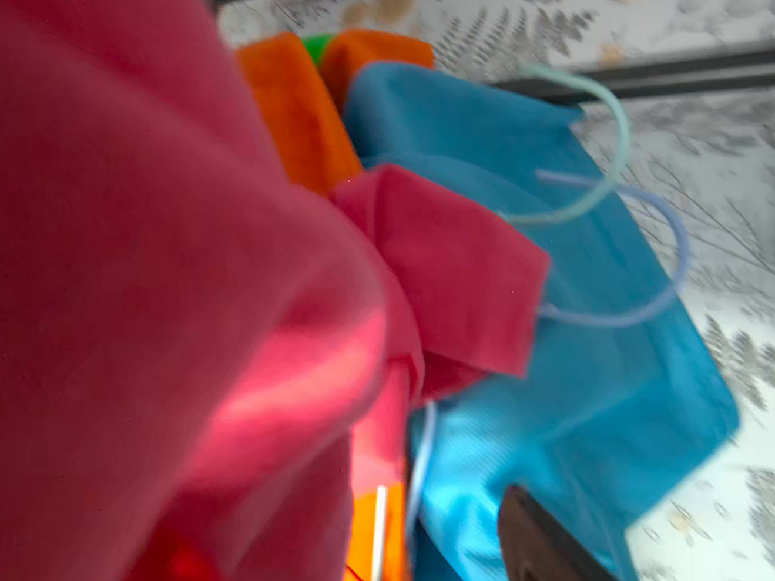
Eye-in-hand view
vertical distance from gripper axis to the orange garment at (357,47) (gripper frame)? up: 10.1 centimeters
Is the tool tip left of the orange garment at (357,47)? yep
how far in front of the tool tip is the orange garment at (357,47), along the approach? 22.1 centimeters
